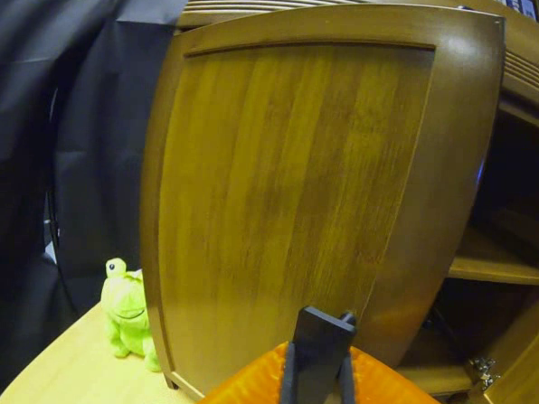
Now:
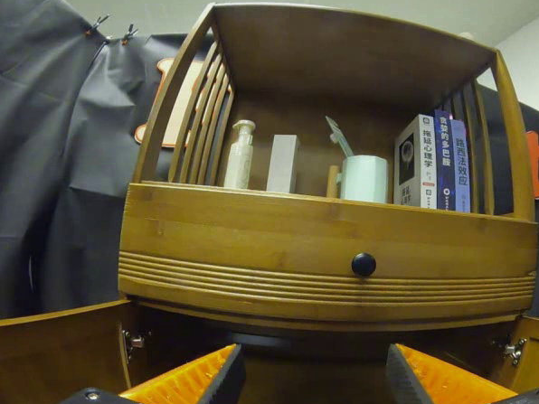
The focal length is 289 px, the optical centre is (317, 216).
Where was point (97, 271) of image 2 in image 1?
[129, 95]
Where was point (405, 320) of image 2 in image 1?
[505, 94]
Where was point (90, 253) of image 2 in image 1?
[127, 82]
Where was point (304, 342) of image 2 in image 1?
hidden
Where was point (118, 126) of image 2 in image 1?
out of view
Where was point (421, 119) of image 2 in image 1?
out of view
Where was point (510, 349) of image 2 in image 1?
out of view
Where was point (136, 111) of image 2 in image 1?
out of view
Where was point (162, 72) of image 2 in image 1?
out of view
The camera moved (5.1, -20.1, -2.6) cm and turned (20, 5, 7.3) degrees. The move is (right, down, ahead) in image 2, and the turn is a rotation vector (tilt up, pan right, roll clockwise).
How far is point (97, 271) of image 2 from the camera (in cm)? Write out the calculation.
Match in image 1: (129, 95)
Lens distortion: too large to triangulate
Estimated depth ≈ 52.4 cm
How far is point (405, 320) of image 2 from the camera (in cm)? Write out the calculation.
Match in image 1: (505, 94)
Lens distortion: too large to triangulate
Estimated depth ≈ 29.0 cm
